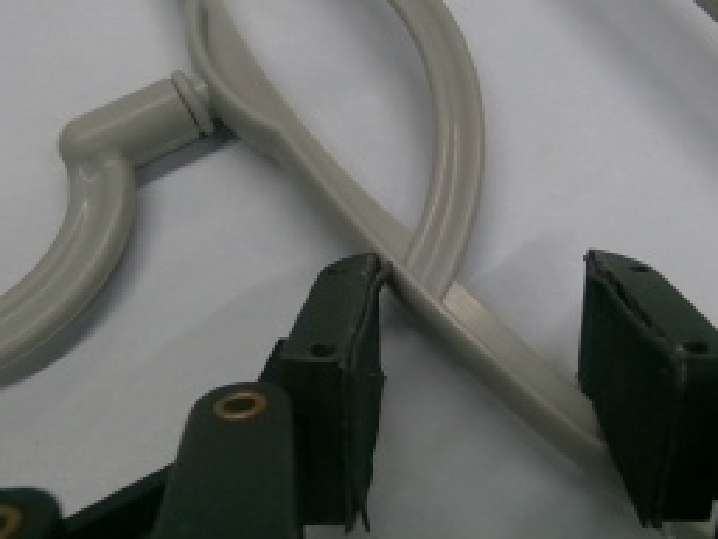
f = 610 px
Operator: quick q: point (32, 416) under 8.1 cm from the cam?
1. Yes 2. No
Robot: 2.
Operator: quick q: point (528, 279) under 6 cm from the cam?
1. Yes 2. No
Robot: 2.
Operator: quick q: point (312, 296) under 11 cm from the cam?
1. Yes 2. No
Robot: 1.
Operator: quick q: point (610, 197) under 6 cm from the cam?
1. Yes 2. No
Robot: 2.
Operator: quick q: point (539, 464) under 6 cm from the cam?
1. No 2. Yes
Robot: 1.
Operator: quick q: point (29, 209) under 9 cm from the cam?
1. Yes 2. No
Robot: 2.
